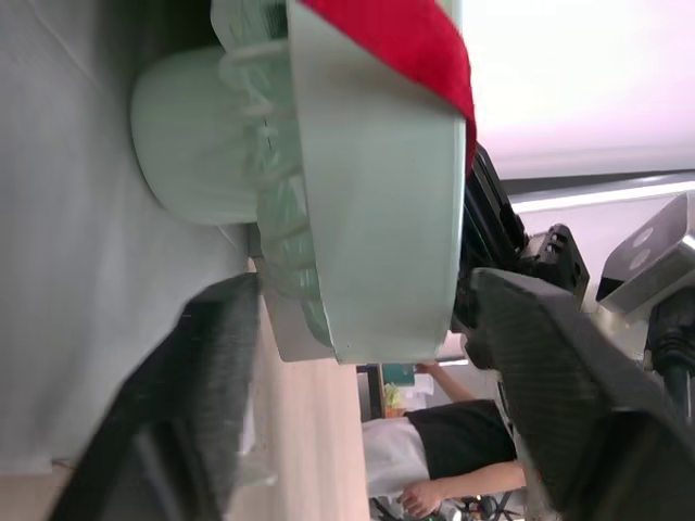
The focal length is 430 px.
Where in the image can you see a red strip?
(403, 43)

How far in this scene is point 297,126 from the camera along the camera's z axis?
0.245 ft

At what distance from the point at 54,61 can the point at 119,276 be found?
45mm

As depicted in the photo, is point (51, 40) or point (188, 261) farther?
point (188, 261)

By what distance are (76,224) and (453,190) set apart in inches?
2.92

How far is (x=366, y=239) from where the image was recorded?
80 millimetres

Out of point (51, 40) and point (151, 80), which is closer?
point (51, 40)

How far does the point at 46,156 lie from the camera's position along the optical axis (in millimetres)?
80

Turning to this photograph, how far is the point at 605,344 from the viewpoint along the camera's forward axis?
67 millimetres

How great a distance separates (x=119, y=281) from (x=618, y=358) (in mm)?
99

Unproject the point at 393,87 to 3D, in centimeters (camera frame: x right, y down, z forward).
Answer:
(0.7, -2.7, 6.6)

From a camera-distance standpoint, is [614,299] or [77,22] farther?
[614,299]

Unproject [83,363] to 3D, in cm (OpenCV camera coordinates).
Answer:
(-5.1, 2.0, 8.1)

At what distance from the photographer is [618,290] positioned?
149mm

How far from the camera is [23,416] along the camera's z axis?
0.226ft

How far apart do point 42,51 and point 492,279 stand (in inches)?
4.01

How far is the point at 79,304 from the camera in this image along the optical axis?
3.27 inches

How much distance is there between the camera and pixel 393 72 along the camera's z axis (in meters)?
0.065
